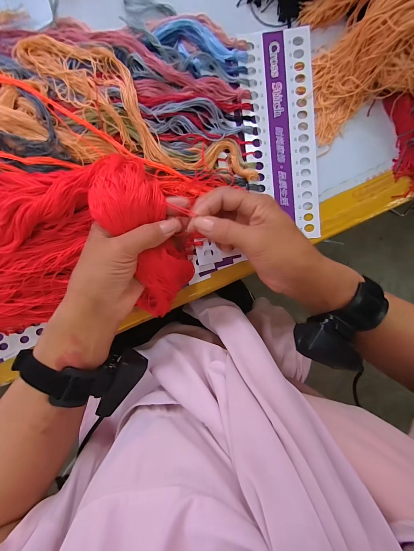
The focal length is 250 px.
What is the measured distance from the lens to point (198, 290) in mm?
326

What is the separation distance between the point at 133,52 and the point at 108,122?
0.08 meters

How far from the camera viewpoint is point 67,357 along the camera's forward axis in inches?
8.66

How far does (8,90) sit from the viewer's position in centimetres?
27.5

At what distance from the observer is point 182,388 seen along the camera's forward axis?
232 millimetres

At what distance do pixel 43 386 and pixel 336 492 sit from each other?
0.23 meters

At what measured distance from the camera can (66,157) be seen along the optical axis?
0.28 m

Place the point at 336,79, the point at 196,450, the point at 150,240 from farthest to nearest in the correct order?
the point at 336,79
the point at 150,240
the point at 196,450

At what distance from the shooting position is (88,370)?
0.774 feet

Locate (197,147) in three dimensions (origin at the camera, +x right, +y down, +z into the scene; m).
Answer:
(-0.011, -0.151, 0.294)

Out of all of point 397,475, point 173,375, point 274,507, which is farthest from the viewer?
point 173,375

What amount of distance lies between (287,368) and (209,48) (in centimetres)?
42.5

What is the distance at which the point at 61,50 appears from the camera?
0.28 meters

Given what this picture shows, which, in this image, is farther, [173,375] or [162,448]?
[173,375]

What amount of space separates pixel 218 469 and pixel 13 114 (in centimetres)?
38.7

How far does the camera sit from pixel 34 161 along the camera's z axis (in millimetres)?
279

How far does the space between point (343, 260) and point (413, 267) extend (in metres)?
0.29

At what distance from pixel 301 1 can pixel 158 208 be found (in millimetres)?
301

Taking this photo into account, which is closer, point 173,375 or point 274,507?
point 274,507

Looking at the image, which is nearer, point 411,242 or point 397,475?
point 397,475

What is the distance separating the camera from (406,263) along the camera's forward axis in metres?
1.01

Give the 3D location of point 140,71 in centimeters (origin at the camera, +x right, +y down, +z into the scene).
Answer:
(-7.6, -23.3, 28.7)

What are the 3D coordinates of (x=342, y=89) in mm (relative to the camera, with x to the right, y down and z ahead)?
(158, -216, 291)
